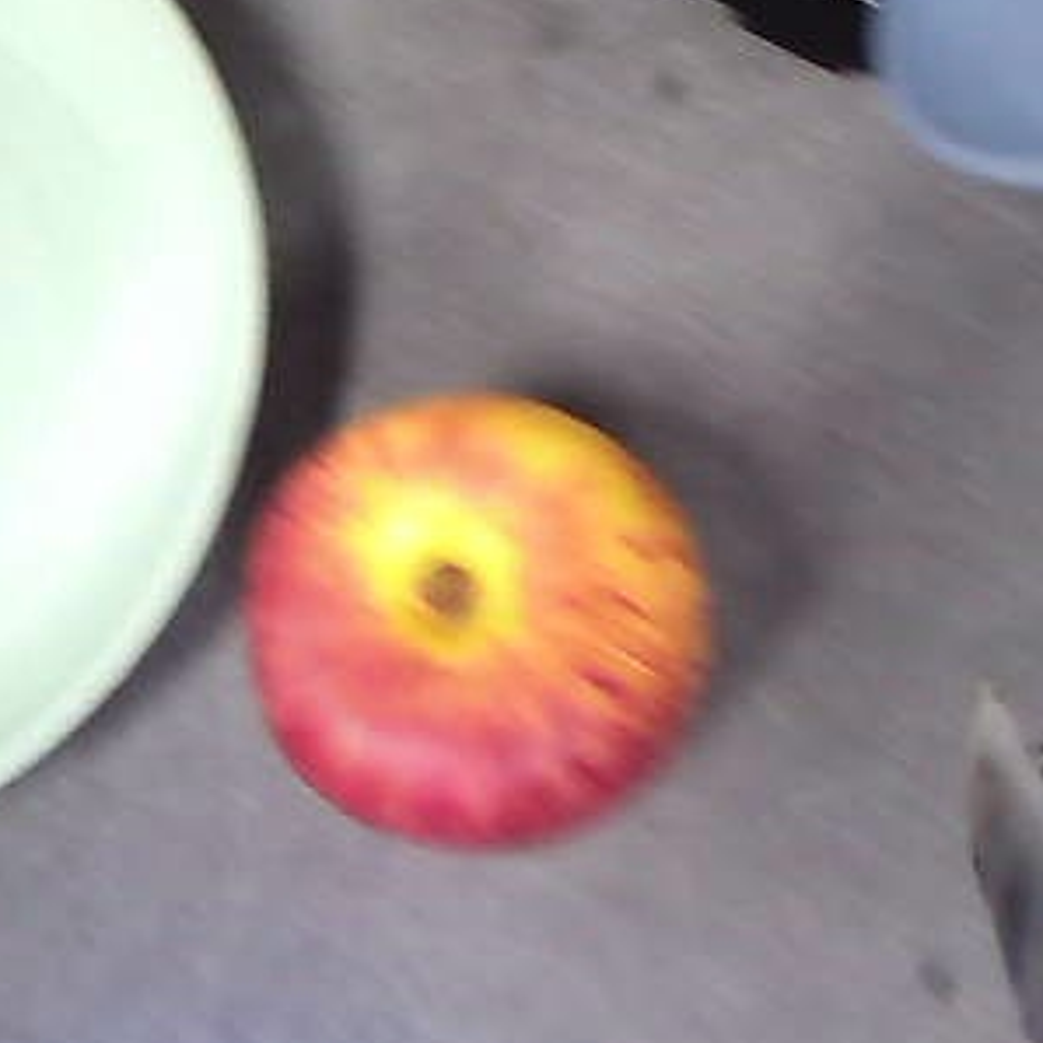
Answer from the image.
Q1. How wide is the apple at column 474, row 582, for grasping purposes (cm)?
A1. about 6.9cm

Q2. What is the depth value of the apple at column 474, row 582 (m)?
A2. about 0.231m

